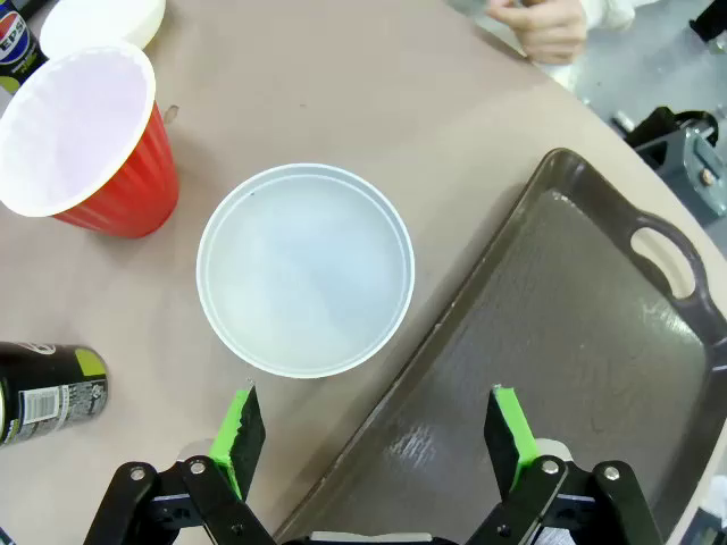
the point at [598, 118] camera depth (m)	0.302
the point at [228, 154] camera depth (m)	0.259
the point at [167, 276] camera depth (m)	0.242
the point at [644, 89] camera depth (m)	1.147
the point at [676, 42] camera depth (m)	1.256
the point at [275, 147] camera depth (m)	0.264
